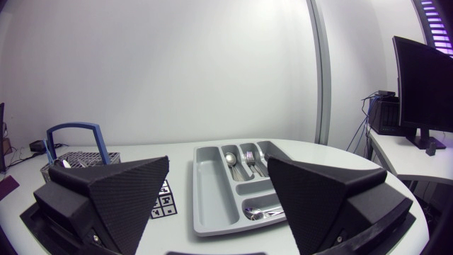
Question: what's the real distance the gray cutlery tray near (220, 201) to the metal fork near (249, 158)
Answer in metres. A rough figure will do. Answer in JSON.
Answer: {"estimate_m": 0.23}

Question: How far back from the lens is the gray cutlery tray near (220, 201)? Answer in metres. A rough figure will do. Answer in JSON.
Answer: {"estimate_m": 0.34}

